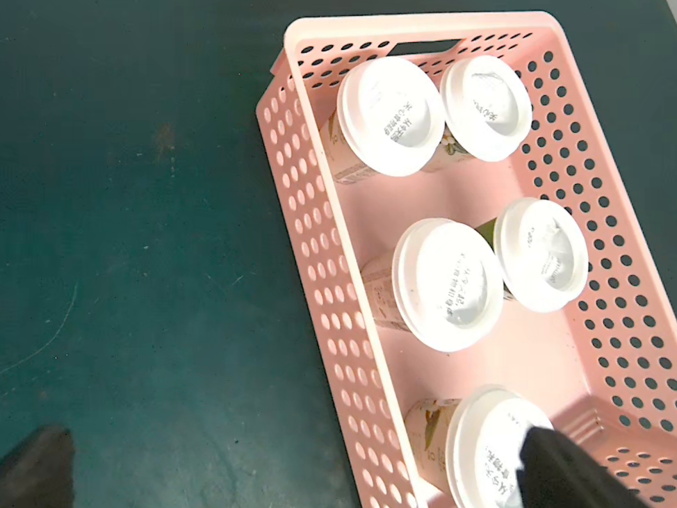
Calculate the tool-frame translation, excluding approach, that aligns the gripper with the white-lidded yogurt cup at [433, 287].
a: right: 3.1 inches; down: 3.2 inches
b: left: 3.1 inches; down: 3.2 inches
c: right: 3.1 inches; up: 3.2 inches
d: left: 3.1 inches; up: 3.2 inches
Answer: a
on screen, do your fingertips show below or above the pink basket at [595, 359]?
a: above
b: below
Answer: b
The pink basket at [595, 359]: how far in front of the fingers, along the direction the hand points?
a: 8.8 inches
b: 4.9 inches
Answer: a
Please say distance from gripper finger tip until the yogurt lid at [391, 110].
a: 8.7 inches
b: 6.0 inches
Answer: a
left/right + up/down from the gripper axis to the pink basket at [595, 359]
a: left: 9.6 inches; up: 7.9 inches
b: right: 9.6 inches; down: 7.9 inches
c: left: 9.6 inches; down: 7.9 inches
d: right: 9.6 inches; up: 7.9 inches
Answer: b
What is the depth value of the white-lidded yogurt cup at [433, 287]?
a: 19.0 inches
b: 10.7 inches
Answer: b
